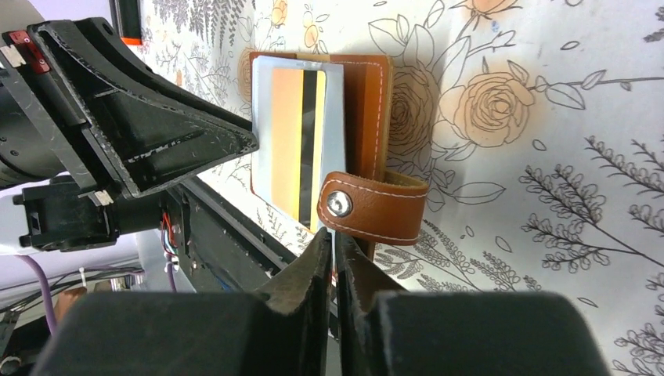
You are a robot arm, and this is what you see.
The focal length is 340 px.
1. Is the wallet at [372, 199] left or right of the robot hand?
right
